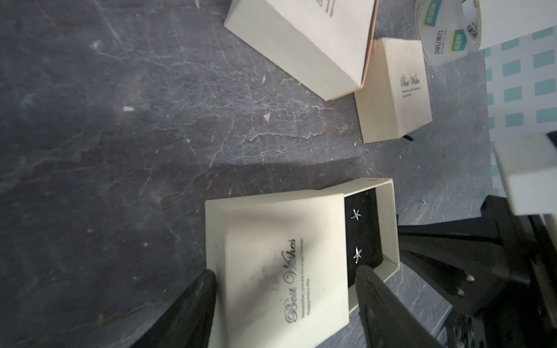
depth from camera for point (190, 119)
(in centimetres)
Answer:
11.3
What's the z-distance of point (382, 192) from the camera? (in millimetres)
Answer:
181
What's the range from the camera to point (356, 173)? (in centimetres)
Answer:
19.4
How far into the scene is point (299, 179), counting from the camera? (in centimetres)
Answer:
15.6
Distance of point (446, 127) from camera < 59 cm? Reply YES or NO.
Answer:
YES
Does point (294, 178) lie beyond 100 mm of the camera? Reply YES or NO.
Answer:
YES
